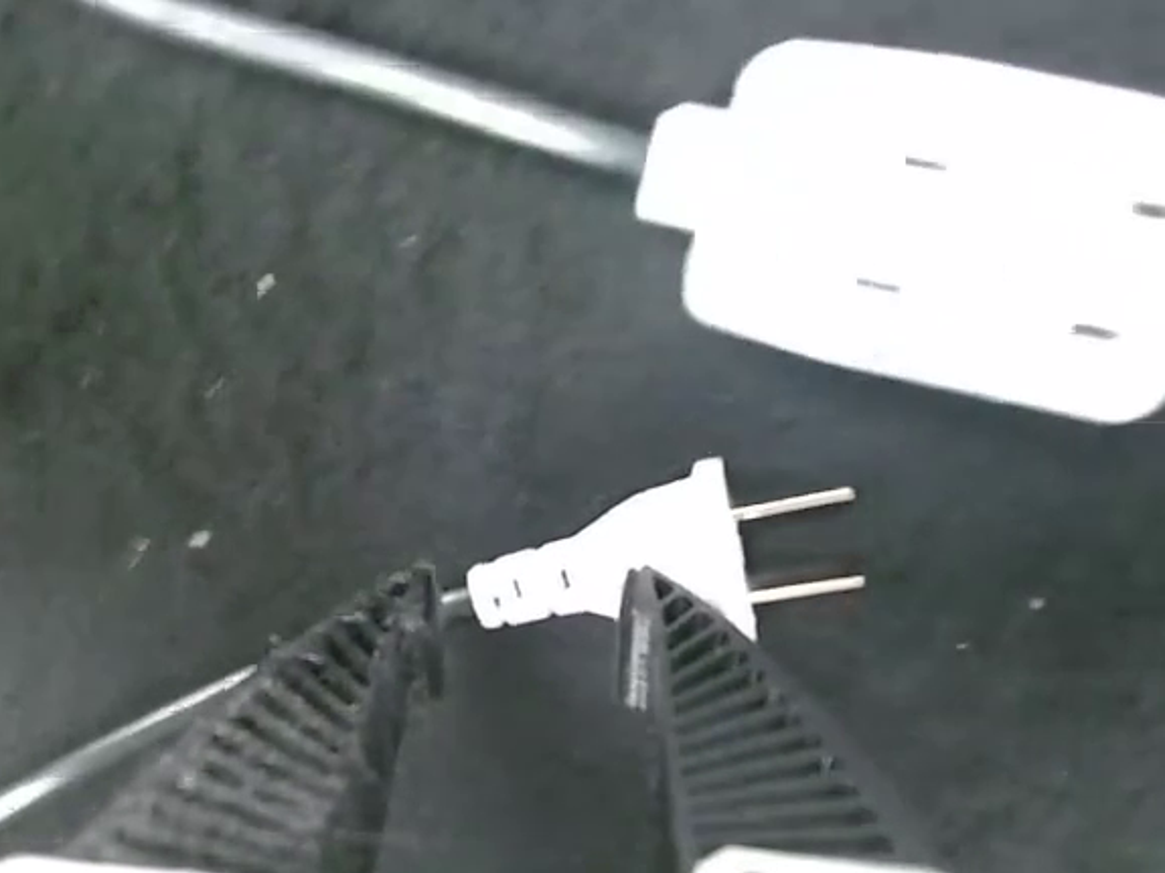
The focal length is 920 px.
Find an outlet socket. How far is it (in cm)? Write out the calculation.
Pixel: (920, 221)
Edges: (885, 376), (949, 56)
Span in pixels = √((949 − 885)² + (376 − 56)²) = 326 px
Actual span ≈ 3.5 cm
Distance = focal length × actual span / span in pixels = 920 × 3.5 / 326 = 9.9 cm
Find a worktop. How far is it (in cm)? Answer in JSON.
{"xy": [173, 304], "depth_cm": 11.8}
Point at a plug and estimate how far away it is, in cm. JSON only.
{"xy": [631, 560], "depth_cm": 12.5}
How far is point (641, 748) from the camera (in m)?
0.136
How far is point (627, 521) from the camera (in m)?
0.122
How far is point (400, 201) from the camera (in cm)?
10.9
